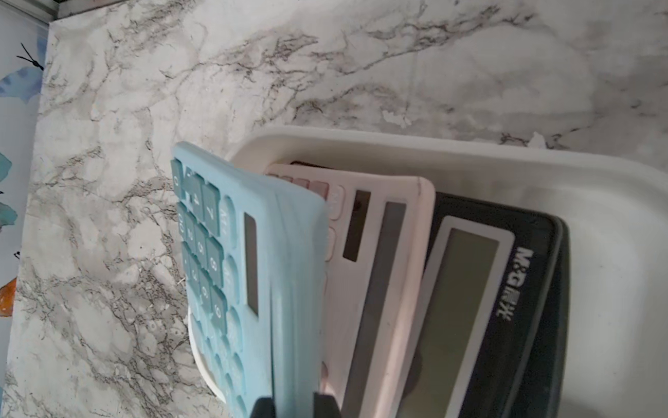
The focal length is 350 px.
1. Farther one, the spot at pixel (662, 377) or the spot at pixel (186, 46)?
the spot at pixel (186, 46)
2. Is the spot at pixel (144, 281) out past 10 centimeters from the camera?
yes
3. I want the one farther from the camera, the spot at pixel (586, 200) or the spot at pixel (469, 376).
the spot at pixel (586, 200)
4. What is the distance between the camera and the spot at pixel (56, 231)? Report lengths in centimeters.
~38.8 centimeters
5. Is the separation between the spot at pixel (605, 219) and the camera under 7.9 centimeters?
no
